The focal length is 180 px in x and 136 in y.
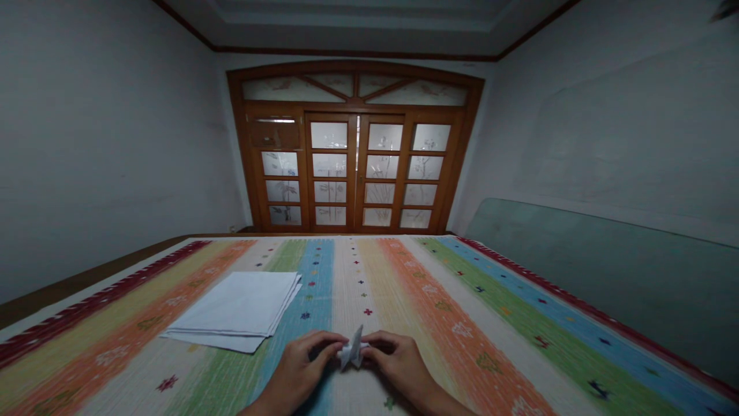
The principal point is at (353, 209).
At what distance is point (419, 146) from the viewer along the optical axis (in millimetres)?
2031

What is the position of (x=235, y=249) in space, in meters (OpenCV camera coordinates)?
(-0.497, 0.225, 0.756)

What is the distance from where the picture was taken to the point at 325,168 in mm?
2128

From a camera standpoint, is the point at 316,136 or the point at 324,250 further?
the point at 316,136

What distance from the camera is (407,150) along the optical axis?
6.720 feet

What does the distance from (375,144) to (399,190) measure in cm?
80.7

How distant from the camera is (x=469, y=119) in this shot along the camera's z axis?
76.87 inches

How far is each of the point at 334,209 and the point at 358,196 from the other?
44.0 centimetres

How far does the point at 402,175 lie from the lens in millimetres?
2217

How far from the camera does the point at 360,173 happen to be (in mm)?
2222

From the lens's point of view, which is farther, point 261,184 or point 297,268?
point 261,184

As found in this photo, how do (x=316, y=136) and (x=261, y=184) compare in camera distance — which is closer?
(x=261, y=184)

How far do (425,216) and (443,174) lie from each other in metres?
0.778

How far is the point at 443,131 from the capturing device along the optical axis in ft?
6.559

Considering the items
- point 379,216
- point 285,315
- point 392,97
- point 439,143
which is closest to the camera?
point 285,315

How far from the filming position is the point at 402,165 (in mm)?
2170

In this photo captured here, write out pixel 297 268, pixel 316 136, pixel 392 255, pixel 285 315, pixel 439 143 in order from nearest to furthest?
pixel 285 315 < pixel 297 268 < pixel 392 255 < pixel 439 143 < pixel 316 136

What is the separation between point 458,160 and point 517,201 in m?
0.910

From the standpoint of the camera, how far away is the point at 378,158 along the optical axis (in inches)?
84.48

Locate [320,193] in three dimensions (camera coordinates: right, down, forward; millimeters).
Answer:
(-438, -275, 2367)

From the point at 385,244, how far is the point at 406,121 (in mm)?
1946

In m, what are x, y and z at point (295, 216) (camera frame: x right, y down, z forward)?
(-0.833, 0.147, 2.568)

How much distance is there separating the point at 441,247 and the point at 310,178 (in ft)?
6.107
